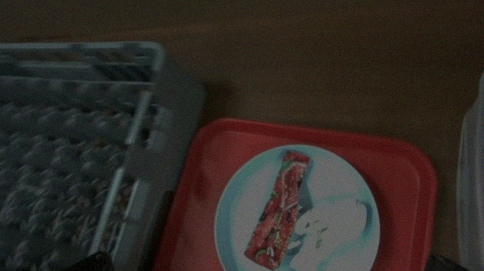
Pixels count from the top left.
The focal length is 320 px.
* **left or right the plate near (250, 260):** Left.
